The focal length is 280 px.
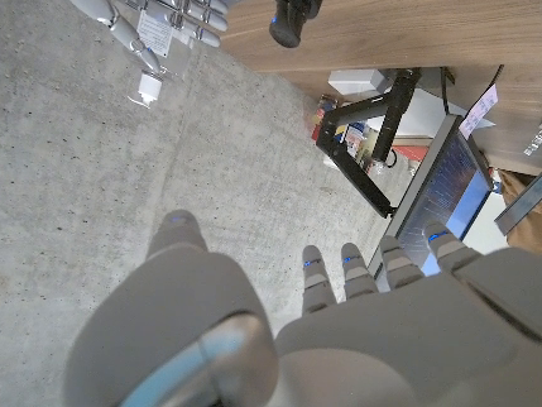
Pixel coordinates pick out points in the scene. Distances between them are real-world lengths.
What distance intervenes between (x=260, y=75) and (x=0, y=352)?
3.417ft

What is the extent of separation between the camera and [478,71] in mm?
509

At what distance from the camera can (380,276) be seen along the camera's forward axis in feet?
1.70

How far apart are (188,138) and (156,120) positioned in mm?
101

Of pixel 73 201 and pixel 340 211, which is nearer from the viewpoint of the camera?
pixel 73 201

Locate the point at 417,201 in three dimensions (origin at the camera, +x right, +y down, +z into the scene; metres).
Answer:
(0.266, -0.003, 0.483)

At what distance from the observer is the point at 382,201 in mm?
786

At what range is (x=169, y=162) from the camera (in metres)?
0.90

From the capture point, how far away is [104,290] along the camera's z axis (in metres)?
0.90

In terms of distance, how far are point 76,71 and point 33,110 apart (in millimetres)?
126

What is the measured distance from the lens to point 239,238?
111.4cm

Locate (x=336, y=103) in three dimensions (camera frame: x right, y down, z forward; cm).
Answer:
(24.7, -33.7, 103.7)

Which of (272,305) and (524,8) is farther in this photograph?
(272,305)

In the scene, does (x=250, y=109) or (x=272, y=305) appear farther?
(x=272, y=305)

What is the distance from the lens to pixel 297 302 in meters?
1.43

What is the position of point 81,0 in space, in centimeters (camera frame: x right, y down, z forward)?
(-20.9, -20.7, 35.2)

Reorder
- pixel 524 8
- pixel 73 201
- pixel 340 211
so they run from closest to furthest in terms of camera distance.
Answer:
pixel 524 8
pixel 73 201
pixel 340 211

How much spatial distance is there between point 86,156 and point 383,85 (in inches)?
30.44

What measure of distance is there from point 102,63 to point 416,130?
96.4cm

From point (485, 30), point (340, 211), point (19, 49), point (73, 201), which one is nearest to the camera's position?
point (485, 30)

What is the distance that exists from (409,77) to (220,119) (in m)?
0.59

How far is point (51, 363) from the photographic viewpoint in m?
0.86

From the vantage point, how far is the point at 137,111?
0.83 meters
